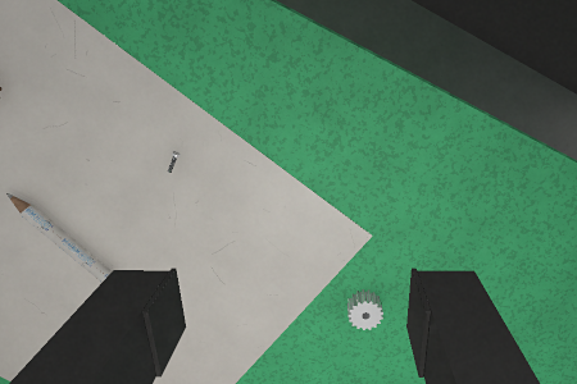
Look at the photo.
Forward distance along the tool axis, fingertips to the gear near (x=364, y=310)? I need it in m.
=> It's 0.280 metres.
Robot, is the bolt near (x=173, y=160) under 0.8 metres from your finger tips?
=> Yes.
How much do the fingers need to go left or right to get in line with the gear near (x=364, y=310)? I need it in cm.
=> 4.3 centimetres to the right, more or less.
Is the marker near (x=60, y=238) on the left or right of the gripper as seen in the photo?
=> Pretty sure it's left.
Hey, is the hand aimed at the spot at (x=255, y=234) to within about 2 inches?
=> No.
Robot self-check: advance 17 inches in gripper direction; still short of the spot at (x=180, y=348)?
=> No.
